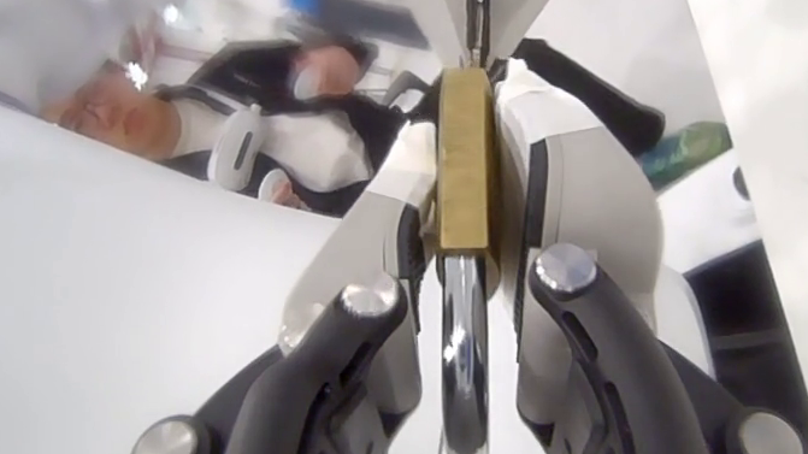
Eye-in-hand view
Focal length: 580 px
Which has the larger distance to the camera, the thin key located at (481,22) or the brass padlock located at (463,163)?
The thin key
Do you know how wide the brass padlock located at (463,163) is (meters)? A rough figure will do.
0.01 m
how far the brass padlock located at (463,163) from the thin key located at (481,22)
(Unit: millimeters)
50 mm
